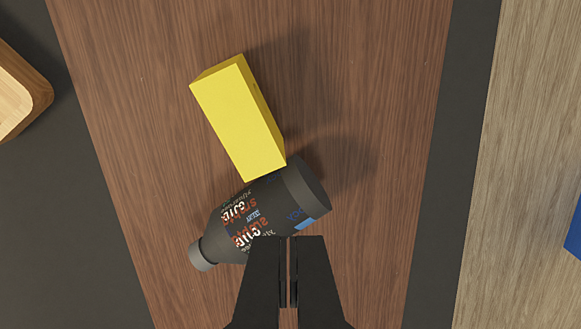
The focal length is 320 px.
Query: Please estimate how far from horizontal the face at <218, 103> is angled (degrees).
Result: 0
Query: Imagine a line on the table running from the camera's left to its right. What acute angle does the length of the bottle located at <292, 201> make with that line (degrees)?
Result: 36
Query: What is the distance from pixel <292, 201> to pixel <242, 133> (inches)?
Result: 2.7
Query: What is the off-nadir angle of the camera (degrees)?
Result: 26
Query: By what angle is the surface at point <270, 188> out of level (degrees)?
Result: 57
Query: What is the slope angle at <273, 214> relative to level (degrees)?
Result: 19
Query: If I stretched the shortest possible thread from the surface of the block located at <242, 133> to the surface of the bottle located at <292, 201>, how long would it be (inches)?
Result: 0.4
